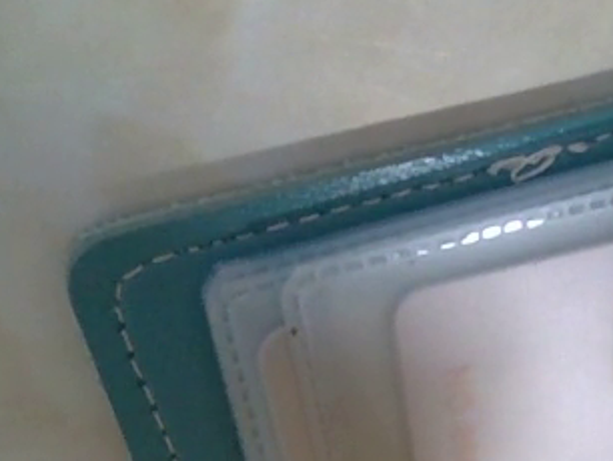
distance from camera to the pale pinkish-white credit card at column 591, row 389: 7.9 cm.
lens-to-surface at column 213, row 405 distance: 7.4 cm.
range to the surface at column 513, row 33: 7.4 cm.
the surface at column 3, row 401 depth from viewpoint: 7.4 cm.
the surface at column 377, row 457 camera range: 7.9 cm.
